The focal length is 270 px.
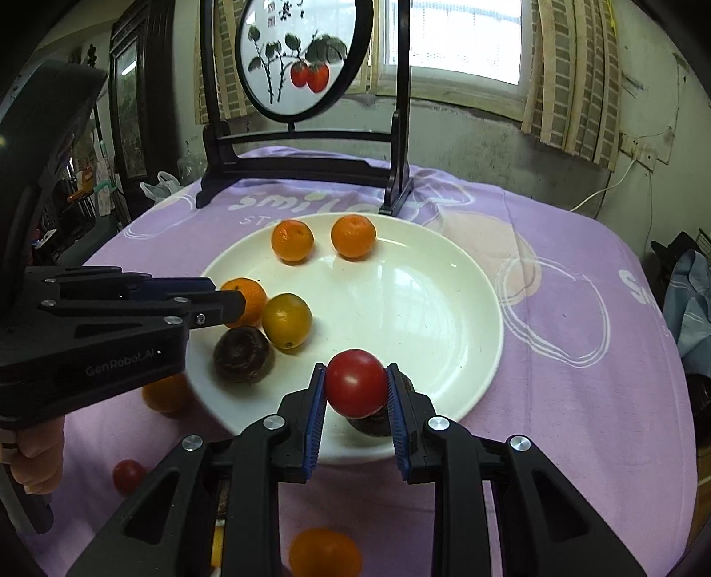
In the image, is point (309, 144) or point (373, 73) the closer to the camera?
point (373, 73)

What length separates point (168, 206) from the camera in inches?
16.04

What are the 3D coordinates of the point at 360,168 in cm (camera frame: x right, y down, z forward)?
(0.5, -19.6, 36.5)

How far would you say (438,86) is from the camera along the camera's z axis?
680 mm

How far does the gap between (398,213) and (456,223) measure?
0.260 feet

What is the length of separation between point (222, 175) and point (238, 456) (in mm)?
529

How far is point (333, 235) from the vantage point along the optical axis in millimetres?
273

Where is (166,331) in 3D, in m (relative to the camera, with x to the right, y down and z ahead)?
(-0.059, 0.009, 0.070)

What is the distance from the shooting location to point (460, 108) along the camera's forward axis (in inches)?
27.51

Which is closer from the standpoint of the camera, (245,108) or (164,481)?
(164,481)

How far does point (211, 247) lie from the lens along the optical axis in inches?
12.25

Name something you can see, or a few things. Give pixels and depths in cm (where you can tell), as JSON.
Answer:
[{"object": "dark brown wrinkled round fruit", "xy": [371, 422]}, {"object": "wide round white ceramic plate", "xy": [422, 311], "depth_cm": 23.1}, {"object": "black wooden screen stand", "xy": [307, 164], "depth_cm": 39.1}, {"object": "small glossy red tomato", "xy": [356, 383], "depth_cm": 10.5}, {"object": "purple-clothed worktop", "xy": [578, 400], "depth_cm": 15.8}]

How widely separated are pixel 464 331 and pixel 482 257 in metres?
0.114

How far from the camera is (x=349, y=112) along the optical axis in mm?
839

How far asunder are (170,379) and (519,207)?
485mm

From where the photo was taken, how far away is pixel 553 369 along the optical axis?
7.12 inches

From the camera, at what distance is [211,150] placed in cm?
39.8
